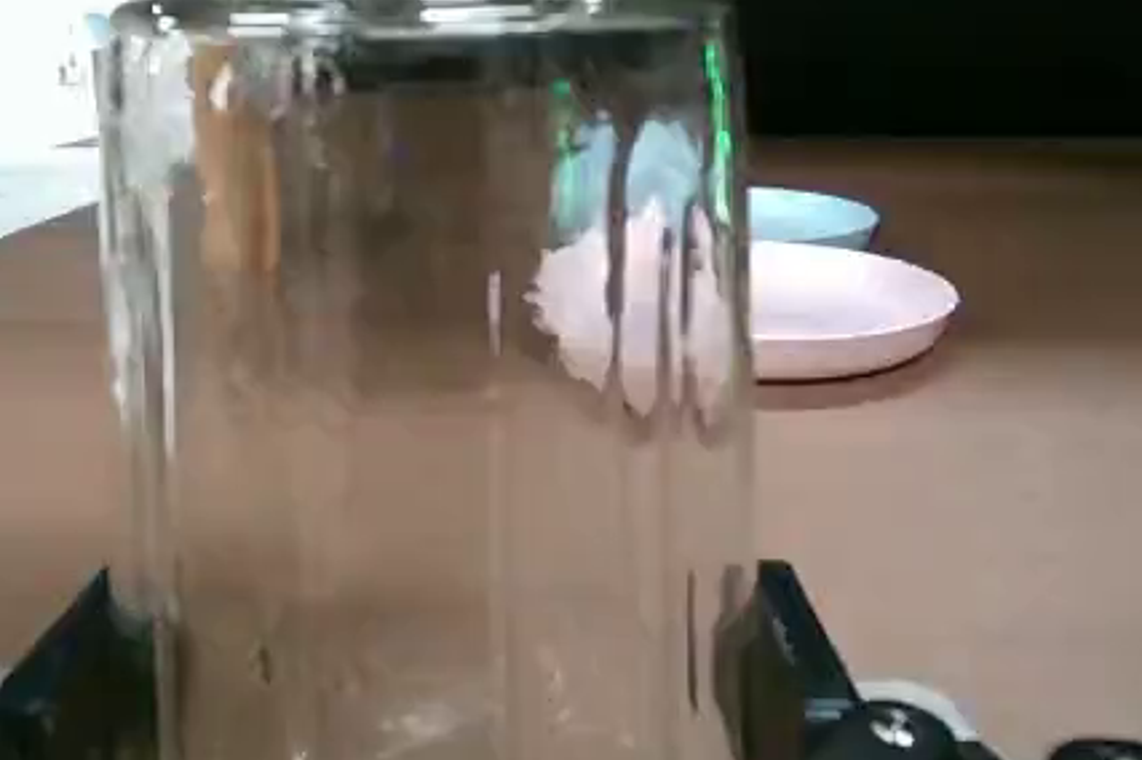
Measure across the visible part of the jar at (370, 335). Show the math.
Actual size: about 7.0 cm
Edge pixels: (115, 341), (746, 328)
Apparent size = sqrt((746 - 115)^2 + (341 - 328)^2) = 631 px
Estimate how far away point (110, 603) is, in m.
0.12
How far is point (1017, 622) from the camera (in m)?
0.25
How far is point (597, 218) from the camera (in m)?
0.11
